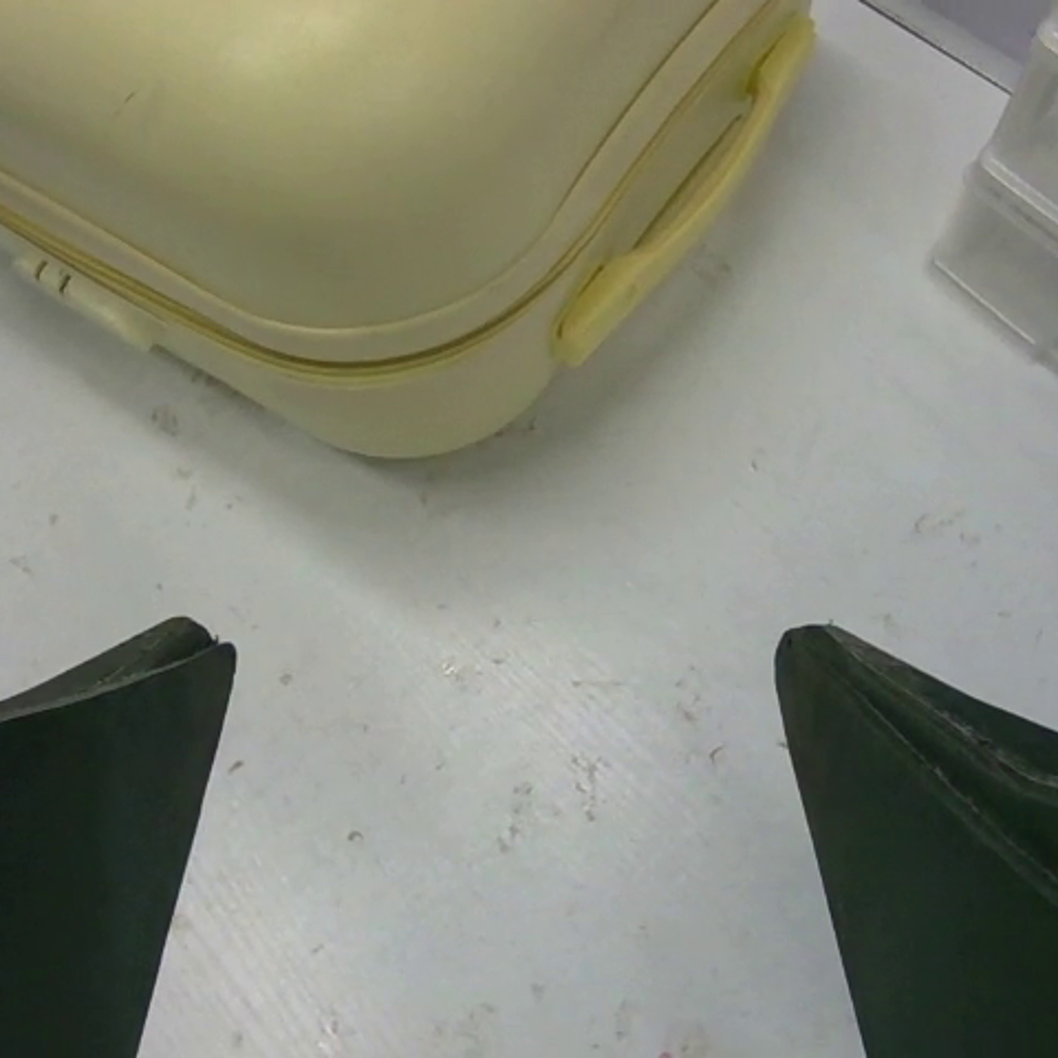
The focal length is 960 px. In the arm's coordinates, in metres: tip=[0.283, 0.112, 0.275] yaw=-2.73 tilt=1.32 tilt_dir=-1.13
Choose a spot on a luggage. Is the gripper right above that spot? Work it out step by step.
Luggage: at (351, 197)
Spot straight below the gripper: (559, 855)
Offset right in the picture ≈ -0.053 m
Offset up in the picture ≈ 0.167 m
Picture right, in the arm's axes = (cos(yaw), sin(yaw)) = (cos(-2.73), sin(-2.73)) = (-0.916, -0.400)
Picture up, in the arm's axes = (-sin(yaw), cos(yaw)) = (0.400, -0.916)
Move = offset right * picture right + offset up * picture up = -0.053 * (-0.916, -0.400) + 0.167 * (0.400, -0.916) = (0.115, -0.132) m
Target = tip + move = (0.283, 0.112) + (0.115, -0.132) = (0.398, -0.020) m
Distance to move = sqrt(0.115^2 + (-0.132)^2) = 0.175 m
Lined up (within 0.02 m)? 0.175 >= 0.02, so no
